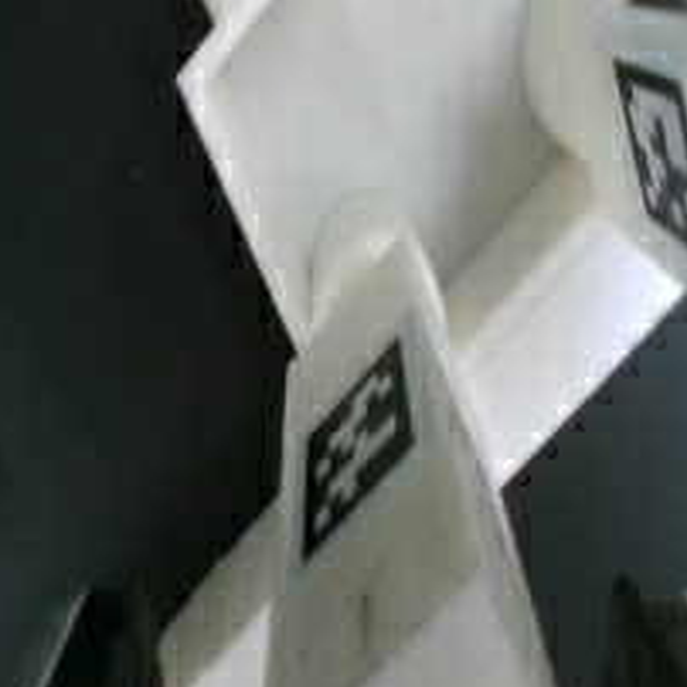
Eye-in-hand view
I'd like to know which is nearer the camera: point (147, 559) or point (416, 505). point (416, 505)
Of the two, point (151, 311) and point (392, 440), which is closest to the camera? point (392, 440)
Tell me the distance from the camera to point (144, 403). (Unit: cm) 15.9
Give the 3D distance separating point (416, 505) and point (147, 559). (Unit: cm) 12.6
What is the depth value of point (511, 277) (cm)? 13.4
Say the depth of point (198, 28). (Unit: cm) 13.8
Point (151, 311) is how far from point (144, 403) (cm)? 1.7
